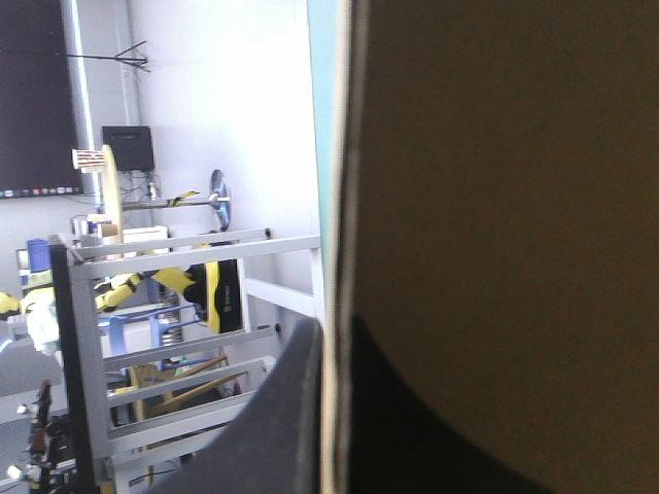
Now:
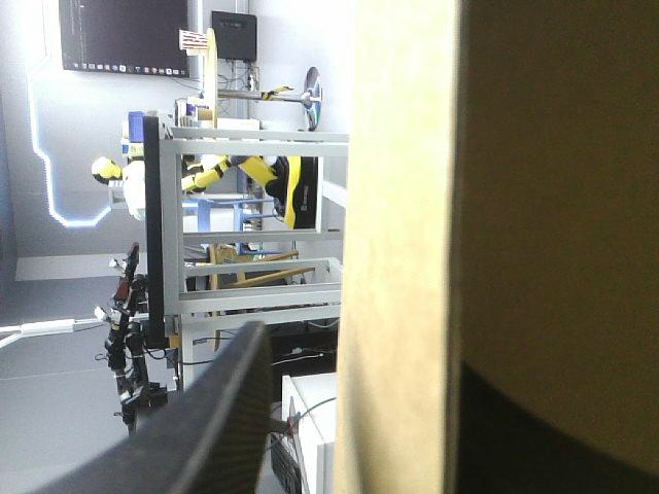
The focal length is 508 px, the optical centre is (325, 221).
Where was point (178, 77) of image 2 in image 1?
[71, 195]
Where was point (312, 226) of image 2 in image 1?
[239, 327]
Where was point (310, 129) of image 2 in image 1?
[222, 229]
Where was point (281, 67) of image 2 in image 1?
[182, 172]
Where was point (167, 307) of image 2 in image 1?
[95, 450]
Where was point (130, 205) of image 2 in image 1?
[35, 340]
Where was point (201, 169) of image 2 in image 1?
[110, 286]
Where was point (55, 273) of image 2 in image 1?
out of view
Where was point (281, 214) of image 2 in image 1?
[204, 319]
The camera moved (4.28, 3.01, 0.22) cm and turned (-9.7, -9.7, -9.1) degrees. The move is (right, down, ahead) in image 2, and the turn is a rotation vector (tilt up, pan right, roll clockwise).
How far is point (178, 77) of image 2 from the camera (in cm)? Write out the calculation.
Match in image 1: (71, 195)
Lens distortion: small
Corrected for the turn = (71, 195) rotated by (9.7, 9.7, 9.1) degrees = (179, 80)
Parallax in y = 80 − 77 = 3 px, too small to triangulate
Estimated depth ≈ 600.5 cm
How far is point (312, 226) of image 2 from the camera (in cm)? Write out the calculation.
Match in image 1: (239, 327)
Lens distortion: small
Corrected for the turn = (239, 327) rotated by (9.7, 9.7, 9.1) degrees = (318, 231)
Parallax in x = 318 − 312 = 6 px, too small to triangulate
Estimated depth ≈ 363.4 cm
